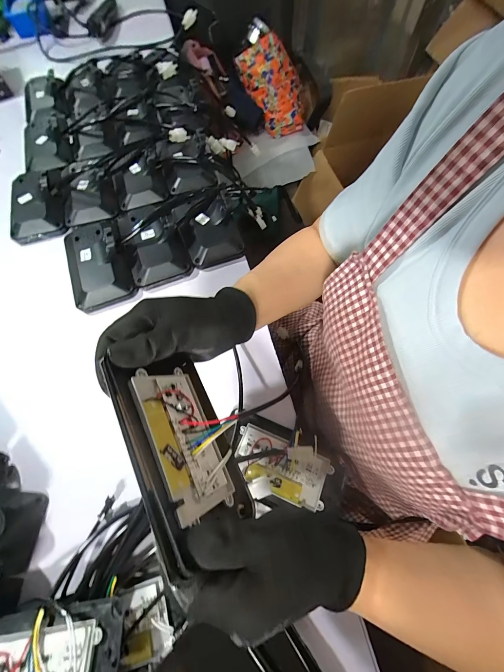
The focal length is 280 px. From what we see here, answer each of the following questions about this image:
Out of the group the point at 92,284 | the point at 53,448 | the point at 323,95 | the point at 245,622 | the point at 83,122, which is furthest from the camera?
the point at 323,95

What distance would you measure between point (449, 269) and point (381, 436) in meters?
0.146

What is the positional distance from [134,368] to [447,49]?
1.841 metres

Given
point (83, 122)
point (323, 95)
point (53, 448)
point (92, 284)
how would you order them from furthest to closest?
1. point (323, 95)
2. point (83, 122)
3. point (92, 284)
4. point (53, 448)

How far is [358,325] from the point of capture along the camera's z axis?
27.1cm

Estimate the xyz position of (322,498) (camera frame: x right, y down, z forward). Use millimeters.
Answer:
(82, 188, 326)

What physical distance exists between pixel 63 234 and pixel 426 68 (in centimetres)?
178.6

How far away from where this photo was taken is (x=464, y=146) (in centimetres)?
18.8

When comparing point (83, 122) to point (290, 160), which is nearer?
point (83, 122)

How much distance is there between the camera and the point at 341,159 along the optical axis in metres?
1.133

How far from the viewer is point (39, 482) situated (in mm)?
342

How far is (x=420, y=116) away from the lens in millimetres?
218

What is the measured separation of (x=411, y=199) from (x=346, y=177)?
118.5 centimetres

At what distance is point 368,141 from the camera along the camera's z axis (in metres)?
1.098

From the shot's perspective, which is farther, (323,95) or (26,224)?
(323,95)

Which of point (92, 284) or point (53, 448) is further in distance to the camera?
point (92, 284)

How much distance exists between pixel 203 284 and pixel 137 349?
0.267m

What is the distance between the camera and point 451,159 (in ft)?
0.638

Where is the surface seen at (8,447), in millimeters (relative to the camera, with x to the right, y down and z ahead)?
(-311, 143, 357)

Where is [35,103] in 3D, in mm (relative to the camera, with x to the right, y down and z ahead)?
(-486, -521, 629)

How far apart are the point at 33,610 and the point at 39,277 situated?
0.437 meters

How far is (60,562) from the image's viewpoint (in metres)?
0.307

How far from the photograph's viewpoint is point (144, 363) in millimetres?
221
